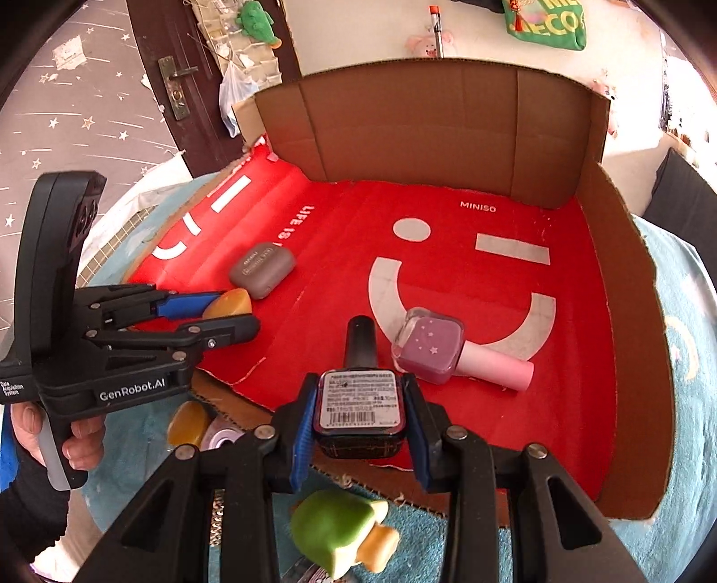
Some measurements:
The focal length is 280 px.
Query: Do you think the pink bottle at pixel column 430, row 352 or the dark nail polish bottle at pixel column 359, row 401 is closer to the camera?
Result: the dark nail polish bottle
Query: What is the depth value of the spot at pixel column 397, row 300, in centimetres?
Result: 18.2 centimetres
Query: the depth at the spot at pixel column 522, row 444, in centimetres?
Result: 11.3 centimetres
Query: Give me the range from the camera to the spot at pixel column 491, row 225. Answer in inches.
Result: 8.5 inches
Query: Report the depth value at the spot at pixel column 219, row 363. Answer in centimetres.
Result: 16.6 centimetres
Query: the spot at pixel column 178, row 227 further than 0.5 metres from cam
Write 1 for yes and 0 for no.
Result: 0
